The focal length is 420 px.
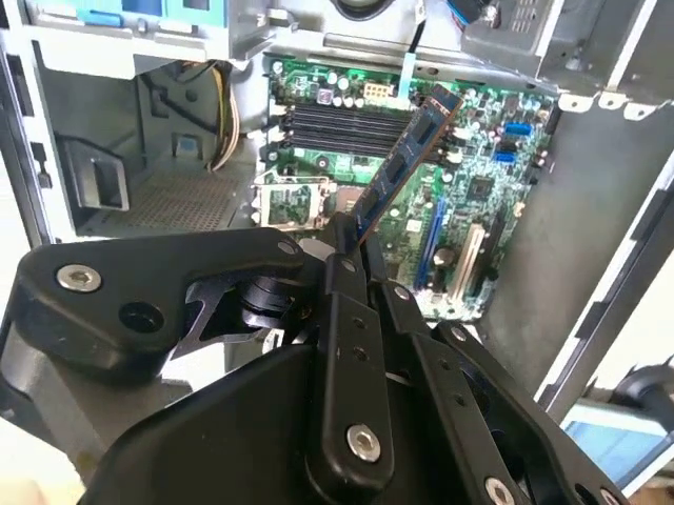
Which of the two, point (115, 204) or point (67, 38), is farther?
point (115, 204)

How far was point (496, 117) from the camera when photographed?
350 millimetres

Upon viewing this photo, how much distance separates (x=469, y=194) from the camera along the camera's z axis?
0.386 metres

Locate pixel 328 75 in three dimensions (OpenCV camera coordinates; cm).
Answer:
(-0.6, -13.8, 32.5)

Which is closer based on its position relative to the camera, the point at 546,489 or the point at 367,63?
the point at 546,489

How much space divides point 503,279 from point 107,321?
41.7 cm

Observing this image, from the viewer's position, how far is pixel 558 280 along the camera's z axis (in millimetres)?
338

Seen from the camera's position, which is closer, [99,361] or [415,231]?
[99,361]

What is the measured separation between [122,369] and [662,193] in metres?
0.267

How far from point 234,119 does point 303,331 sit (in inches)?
11.34

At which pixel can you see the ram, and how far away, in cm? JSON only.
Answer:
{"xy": [404, 167], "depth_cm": 13.6}

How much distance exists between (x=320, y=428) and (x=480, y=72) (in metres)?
0.351

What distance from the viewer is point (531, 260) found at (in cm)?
38.1

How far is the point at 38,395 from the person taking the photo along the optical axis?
0.067 meters

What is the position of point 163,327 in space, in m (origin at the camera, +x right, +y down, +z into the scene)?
(-0.029, 0.013, 0.069)

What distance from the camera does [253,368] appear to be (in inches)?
2.98

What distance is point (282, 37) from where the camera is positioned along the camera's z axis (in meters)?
0.320

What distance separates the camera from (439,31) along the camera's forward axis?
1.082 ft
